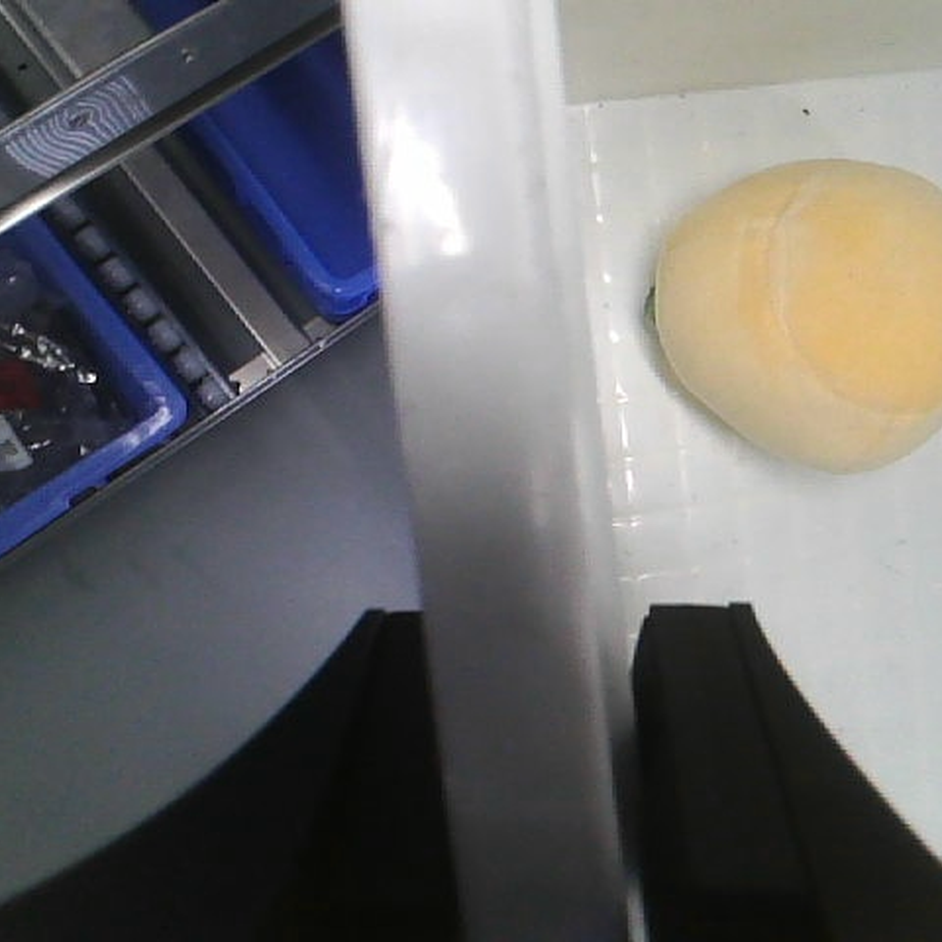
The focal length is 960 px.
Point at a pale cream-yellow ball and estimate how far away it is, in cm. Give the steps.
Position in the image: (829, 311)
Opposite edges: (796, 460), (846, 160)
Apparent size = sqrt((846 - 796)**2 + (460 - 160)**2) = 304 px
True size ~ 8.2 cm
Distance = focal length * true size / apparent size = 960 * 8.2 / 304 = 25.9 cm
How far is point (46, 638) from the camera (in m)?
1.039
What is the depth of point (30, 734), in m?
1.023
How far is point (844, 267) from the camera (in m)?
0.248
